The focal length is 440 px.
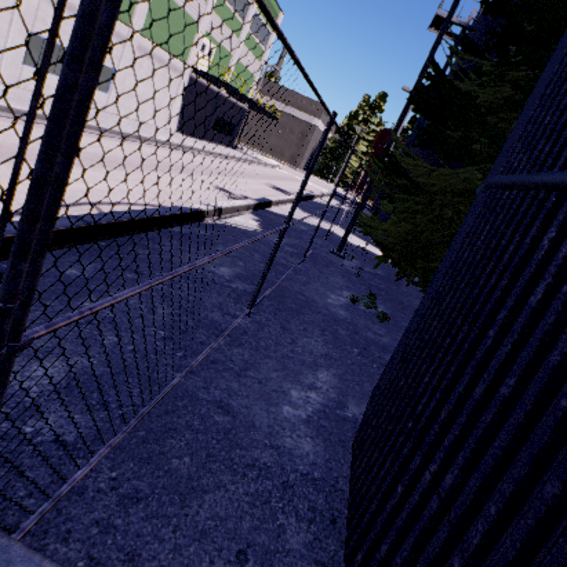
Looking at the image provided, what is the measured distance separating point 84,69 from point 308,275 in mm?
9307

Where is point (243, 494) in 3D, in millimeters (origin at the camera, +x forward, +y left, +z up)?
(3446, 300, -1603)

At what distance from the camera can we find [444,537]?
2266 millimetres

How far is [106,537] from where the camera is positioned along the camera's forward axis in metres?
2.71

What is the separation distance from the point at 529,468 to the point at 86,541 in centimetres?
241

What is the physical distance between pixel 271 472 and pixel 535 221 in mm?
2803

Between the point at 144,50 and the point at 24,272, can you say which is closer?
the point at 24,272

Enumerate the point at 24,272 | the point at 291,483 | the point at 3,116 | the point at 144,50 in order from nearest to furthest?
1. the point at 24,272
2. the point at 291,483
3. the point at 3,116
4. the point at 144,50

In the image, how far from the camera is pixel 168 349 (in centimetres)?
492

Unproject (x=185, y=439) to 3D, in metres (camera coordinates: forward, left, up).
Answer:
(3.74, 0.81, -1.28)

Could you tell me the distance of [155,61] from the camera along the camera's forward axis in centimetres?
2943

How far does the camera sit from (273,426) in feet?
14.4

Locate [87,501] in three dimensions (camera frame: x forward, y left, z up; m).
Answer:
(2.87, 1.23, -1.37)

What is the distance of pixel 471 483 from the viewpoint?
2.23 m

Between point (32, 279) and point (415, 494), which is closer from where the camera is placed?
point (32, 279)

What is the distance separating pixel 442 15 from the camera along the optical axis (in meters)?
20.3

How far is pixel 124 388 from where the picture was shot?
158 inches

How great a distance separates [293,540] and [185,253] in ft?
21.4

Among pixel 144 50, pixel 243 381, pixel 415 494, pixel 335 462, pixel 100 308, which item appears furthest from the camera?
pixel 144 50

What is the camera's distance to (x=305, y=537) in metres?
3.32

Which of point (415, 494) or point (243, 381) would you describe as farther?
point (243, 381)

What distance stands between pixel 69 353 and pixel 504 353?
12.0 ft

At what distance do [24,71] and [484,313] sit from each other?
79.8ft
